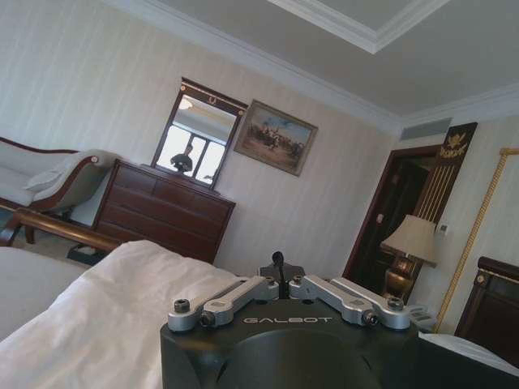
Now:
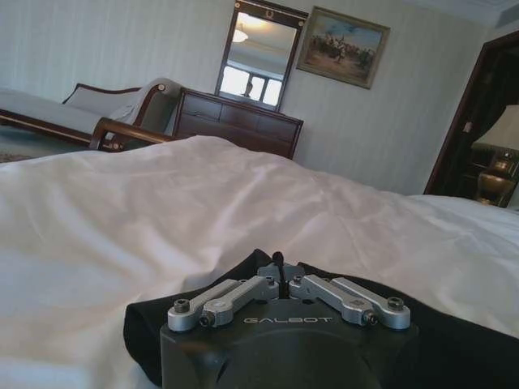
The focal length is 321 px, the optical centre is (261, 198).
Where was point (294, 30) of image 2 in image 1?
[234, 117]
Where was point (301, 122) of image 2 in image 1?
[233, 204]
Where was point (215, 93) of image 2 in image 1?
[151, 164]
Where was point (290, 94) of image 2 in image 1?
[227, 172]
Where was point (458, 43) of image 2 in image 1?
[372, 147]
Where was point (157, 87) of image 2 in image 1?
[90, 158]
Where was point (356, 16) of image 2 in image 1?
[290, 113]
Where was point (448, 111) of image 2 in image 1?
[364, 202]
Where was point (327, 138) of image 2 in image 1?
[257, 217]
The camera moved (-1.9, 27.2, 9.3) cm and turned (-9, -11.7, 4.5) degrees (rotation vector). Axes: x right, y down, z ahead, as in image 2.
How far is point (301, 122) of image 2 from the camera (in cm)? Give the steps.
In image 1: (233, 204)
Lens distortion: small
With the camera's turn undone = (233, 204) rotated by (9, 11.7, -4.5) degrees = (297, 153)
Disparity in y = 153 − 122 = 31 px
Pixels from centre = 153 − 198 = -45 px
Depth = (focal length × move down − pixels from centre × move ahead) ÷ disparity = (321 × 27.2 − (-45) × 9.3) ÷ 31 = (8731.2 − (-418.5)) ÷ 31 = 9149.7 ÷ 31 = 295.2 cm
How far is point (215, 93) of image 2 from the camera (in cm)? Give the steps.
In image 1: (151, 164)
Lens distortion: small
With the camera's turn undone = (151, 164) rotated by (9, 11.7, -4.5) degrees = (214, 121)
Disparity in y = 121 − 93 = 28 px
Pixels from centre = 121 − 198 = -77 px
Depth = (focal length × move down − pixels from centre × move ahead) ÷ disparity = (321 × 27.2 − (-77) × 9.3) ÷ 28 = (8731.2 − (-716.1)) ÷ 28 = 9447.3 ÷ 28 = 337.4 cm
